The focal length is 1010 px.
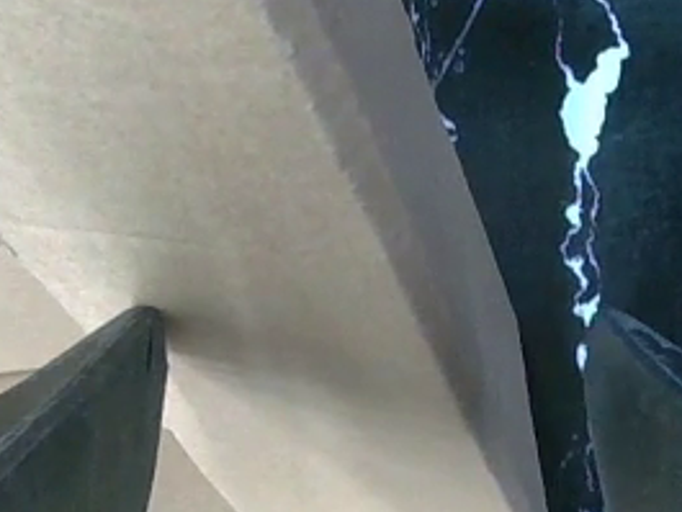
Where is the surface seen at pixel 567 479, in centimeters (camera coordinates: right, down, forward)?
(5.2, 5.1, 23.2)

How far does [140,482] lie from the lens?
5.26 inches

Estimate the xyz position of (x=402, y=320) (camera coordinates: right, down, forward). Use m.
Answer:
(0.009, 0.009, 0.138)

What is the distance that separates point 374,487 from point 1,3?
123 mm

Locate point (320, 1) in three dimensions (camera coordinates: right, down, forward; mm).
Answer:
(-2, -26, 103)

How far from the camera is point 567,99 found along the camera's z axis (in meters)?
0.24

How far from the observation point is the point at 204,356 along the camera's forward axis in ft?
0.52

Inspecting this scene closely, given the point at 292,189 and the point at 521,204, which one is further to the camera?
the point at 521,204

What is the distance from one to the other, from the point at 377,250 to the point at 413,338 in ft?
0.07

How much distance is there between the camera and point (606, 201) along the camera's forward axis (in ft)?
0.77

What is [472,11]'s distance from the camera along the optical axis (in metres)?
0.25

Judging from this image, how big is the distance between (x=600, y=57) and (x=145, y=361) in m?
0.15

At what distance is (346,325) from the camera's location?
0.14m

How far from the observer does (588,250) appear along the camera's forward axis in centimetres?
23.6

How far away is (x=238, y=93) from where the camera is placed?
0.345 ft

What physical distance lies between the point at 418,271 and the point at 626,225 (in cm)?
11.6

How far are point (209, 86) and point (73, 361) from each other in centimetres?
4.0

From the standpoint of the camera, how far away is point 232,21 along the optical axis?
96 mm
